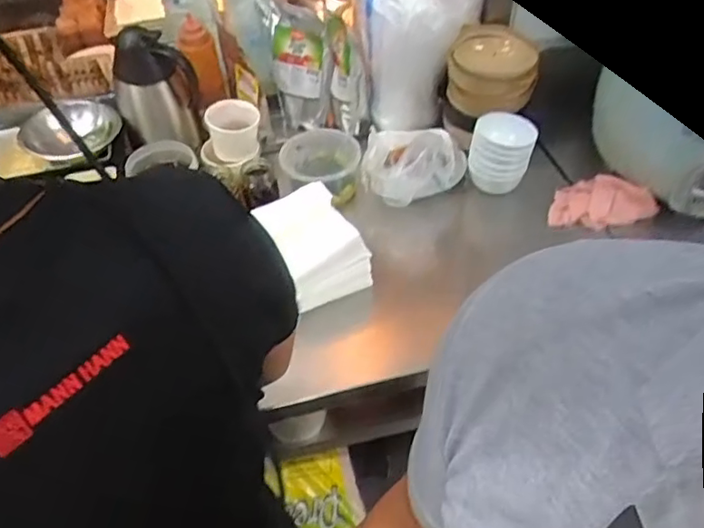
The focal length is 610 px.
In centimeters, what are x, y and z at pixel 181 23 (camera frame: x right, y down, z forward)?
(-30.6, -43.3, 110.1)

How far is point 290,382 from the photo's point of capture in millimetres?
1009

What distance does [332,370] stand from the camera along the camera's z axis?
1055mm

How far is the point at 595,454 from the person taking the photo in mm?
241

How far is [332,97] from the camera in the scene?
1.176m

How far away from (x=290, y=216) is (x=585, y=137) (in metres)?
0.549

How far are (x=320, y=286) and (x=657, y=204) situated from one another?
599mm

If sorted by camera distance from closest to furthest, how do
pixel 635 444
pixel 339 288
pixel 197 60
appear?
pixel 635 444, pixel 339 288, pixel 197 60

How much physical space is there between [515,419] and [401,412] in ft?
2.851

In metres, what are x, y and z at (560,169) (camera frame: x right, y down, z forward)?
(0.384, -0.175, 1.127)

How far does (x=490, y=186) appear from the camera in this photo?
43.45 inches

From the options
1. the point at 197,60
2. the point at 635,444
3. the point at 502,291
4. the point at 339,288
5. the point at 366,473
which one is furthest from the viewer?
the point at 366,473

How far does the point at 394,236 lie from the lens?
43.89 inches

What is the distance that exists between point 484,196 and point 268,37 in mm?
507

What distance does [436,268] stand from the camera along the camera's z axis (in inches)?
46.14

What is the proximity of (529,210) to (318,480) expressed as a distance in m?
0.702

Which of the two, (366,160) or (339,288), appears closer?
(339,288)

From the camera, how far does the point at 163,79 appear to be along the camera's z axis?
1.080 meters

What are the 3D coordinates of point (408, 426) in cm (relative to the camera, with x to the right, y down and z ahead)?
(10.7, 30.7, 115.4)

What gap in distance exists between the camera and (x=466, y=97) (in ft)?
3.485

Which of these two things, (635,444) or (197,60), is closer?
(635,444)

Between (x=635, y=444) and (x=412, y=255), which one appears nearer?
(x=635, y=444)

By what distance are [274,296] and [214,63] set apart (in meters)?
0.788
